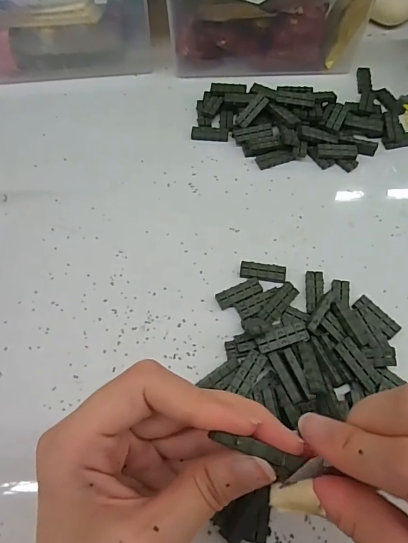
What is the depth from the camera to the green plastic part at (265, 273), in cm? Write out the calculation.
Edges: (240, 268), (286, 275)
Real size across the line of sight ≈ 3.3 cm
Size in pixels = √((286 - 240)² + (275 - 268)²) = 47 px
Focal length ≈ 400 px
Depth = focal length × real size / size in pixels = 400 × 3.3 / 47 = 28.1 cm
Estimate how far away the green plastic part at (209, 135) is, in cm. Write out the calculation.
Edges: (191, 133), (228, 135)
Real size across the line of sight ≈ 3.3 cm
Size in pixels = √((228 - 191)² + (135 - 133)²) = 37 px
Depth = focal length × real size / size in pixels = 400 × 3.3 / 37 = 35.7 cm
